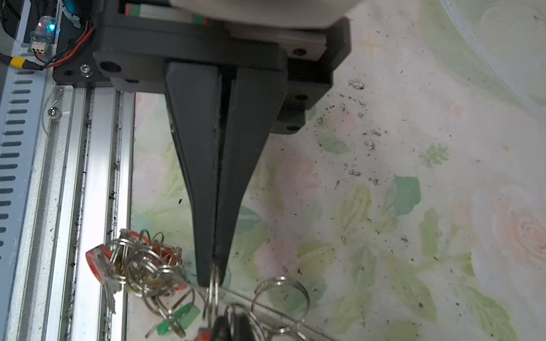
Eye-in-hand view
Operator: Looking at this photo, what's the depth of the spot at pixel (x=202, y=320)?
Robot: Maybe 25.1 centimetres.
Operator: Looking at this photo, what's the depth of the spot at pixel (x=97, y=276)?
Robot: Maybe 24.5 centimetres.
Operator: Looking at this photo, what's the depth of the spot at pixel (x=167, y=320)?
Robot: Maybe 24.5 centimetres.
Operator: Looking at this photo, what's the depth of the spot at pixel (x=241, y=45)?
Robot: Maybe 11.2 centimetres.
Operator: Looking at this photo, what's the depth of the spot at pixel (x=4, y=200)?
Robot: Maybe 24.6 centimetres.
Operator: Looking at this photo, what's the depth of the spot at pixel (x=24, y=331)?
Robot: Maybe 22.2 centimetres.
